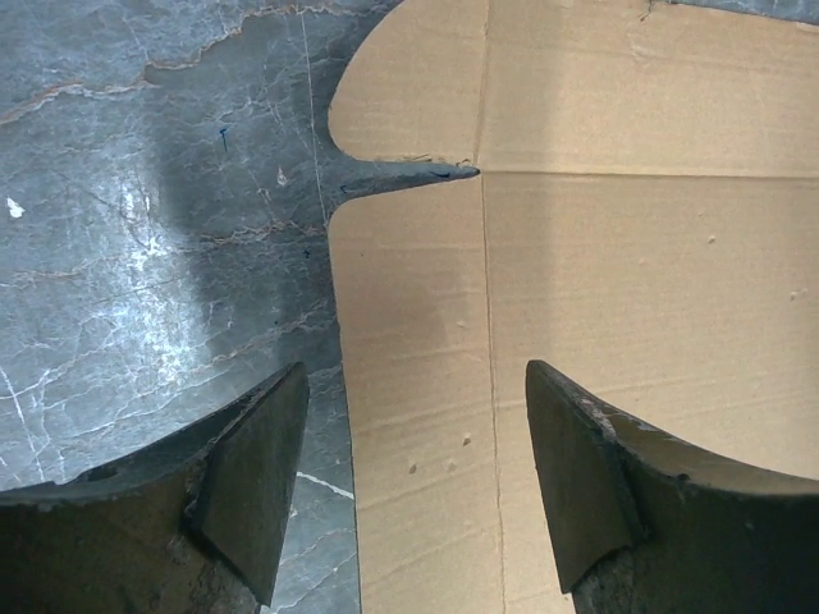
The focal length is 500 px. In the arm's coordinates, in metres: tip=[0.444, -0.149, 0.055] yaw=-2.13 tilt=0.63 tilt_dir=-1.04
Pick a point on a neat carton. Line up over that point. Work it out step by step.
Neat carton: at (630, 246)
Spot straight below the gripper: (382, 335)
Error right in the picture ~ 0.103 m
Error up in the picture ~ 0.024 m
Picture right, in the arm's axes = (cos(yaw), sin(yaw)) = (cos(-2.13), sin(-2.13)) = (-0.531, -0.848)
Picture up, in the arm's axes = (-sin(yaw), cos(yaw)) = (0.848, -0.531)
Move = error right * picture right + error up * picture up = 0.103 * (-0.531, -0.848) + 0.024 * (0.848, -0.531) = (-0.034, -0.100) m
Goal = tip + move = (0.444, -0.149) + (-0.034, -0.100) = (0.410, -0.249) m
Length of the move = sqrt((-0.034)**2 + (-0.100)**2) = 0.106 m
Lined up to begin with (within 0.02 m)? 0.106 >= 0.02, so no
